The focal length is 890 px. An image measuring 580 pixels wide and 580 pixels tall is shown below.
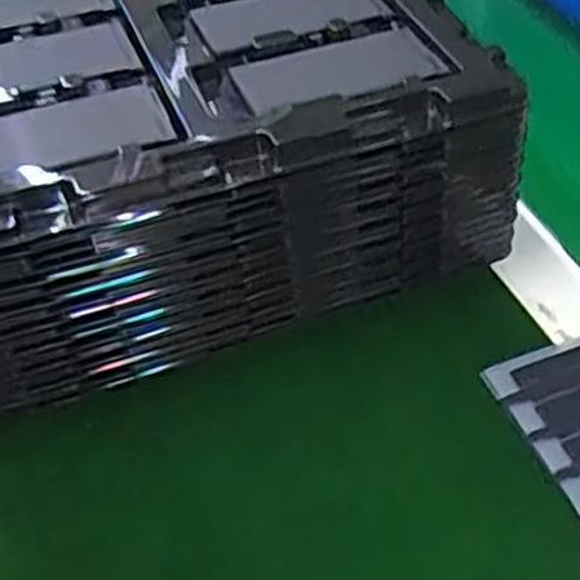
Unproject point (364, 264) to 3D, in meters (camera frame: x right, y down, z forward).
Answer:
(0.035, -0.012, 0.407)

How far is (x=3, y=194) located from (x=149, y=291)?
0.215 feet

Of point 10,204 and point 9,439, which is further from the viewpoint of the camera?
point 9,439

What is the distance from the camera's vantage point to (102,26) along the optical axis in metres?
0.431

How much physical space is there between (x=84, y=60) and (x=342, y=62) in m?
0.114

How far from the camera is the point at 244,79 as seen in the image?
406 millimetres

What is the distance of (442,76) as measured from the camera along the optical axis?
1.264ft

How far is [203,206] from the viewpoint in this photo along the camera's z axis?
35.4cm

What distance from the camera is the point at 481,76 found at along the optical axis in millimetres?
379

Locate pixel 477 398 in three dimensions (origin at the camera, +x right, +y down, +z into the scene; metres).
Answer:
(0.081, 0.047, 0.375)

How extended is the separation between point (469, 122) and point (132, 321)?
0.537 feet

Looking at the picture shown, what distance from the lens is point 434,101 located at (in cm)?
37.4

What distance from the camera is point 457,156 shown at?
383 millimetres

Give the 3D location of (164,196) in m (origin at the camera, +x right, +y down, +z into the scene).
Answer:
(-0.046, -0.035, 0.350)

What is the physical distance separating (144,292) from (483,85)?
0.166 m

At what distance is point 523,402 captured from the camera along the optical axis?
371mm

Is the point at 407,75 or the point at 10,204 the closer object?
the point at 10,204

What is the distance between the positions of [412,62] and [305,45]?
0.052 meters

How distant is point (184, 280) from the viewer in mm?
376

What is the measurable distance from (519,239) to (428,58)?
0.102 metres
